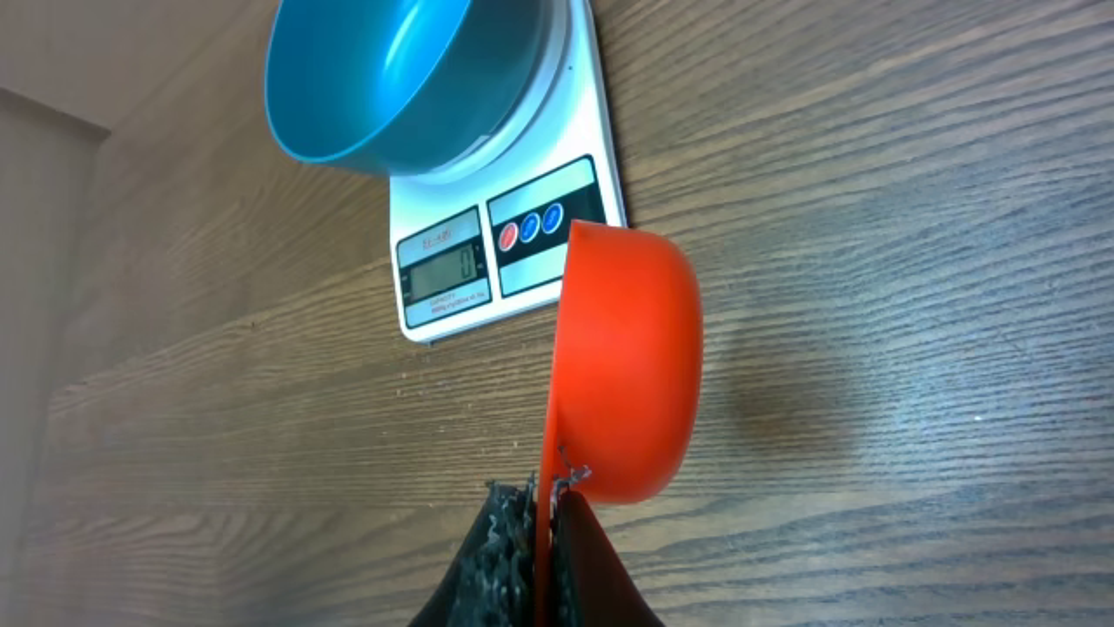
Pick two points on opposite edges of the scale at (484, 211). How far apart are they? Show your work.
Physical size ≈ 17.3 cm
Edge pixels: (400, 322), (604, 93)
Size in the image = √((604 - 400)² + (322 - 93)²) = 307 px
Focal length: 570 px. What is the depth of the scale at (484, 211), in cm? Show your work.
Depth = focal length · physical size / size in the image = 570 · 17.3 / 307 = 32.1 cm
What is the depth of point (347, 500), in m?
0.361
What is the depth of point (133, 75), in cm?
69.8
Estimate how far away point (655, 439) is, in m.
0.104
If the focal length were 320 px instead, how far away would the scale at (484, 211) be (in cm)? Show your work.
Depth = focal length · physical size / size in the image = 320 · 17.3 / 307 = 18.0 cm
